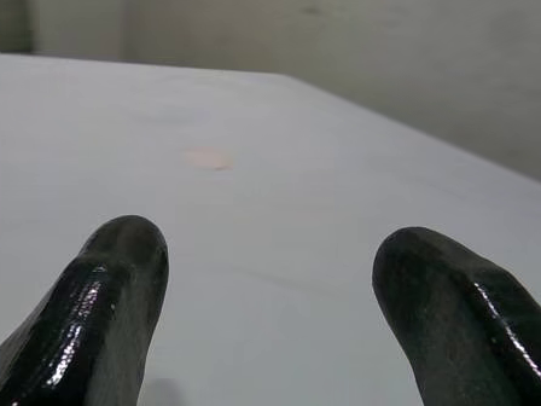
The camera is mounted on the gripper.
Input: Which sits closer to the camera, the surface at (225, 227) or the surface at (278, 1), in this frame?
Output: Of the surface at (225, 227) and the surface at (278, 1), the camera is closer to the surface at (225, 227).
Input: Is the surface at (359, 48) in excess of 0.5 metres from the lens? Reply YES or NO.
Output: YES
Input: In this picture, how far from the camera is the surface at (301, 83)?
Output: The surface at (301, 83) has a depth from the camera of 0.844 metres.
